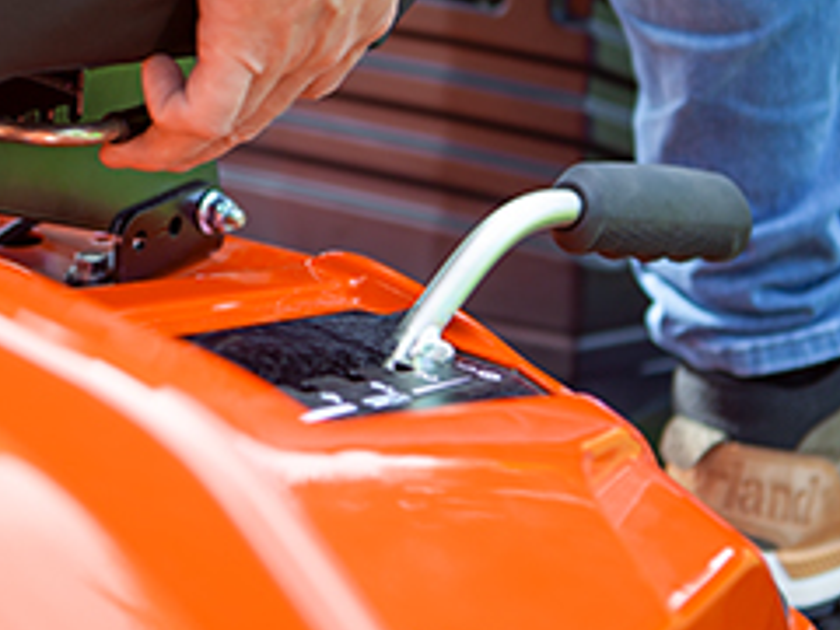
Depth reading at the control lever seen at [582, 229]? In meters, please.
Roughly 1.111 m

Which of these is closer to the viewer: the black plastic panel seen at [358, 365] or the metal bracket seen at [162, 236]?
The black plastic panel

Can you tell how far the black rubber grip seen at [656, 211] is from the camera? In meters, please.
Roughly 1.132 m

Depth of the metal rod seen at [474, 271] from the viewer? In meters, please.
Roughly 1.043 m

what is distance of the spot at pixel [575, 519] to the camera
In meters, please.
Roughly 0.906 m

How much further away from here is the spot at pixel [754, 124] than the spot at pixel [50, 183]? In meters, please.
Roughly 0.241 m

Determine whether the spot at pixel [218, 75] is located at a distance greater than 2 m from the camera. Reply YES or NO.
NO

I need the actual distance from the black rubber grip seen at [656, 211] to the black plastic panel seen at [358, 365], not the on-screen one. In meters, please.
Roughly 0.222 m

